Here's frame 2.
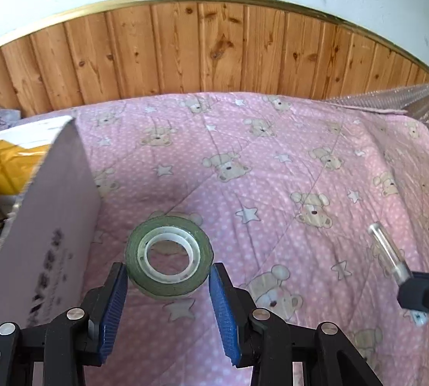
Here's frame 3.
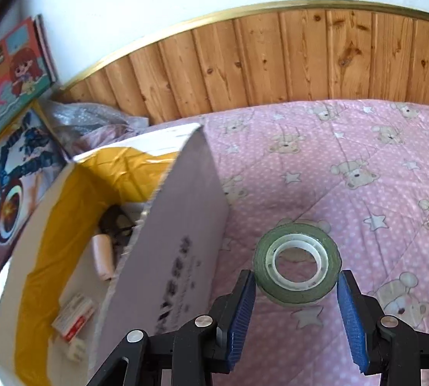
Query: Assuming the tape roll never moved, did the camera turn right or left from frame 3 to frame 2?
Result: Right
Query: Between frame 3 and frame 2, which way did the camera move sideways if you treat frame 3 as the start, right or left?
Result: Right
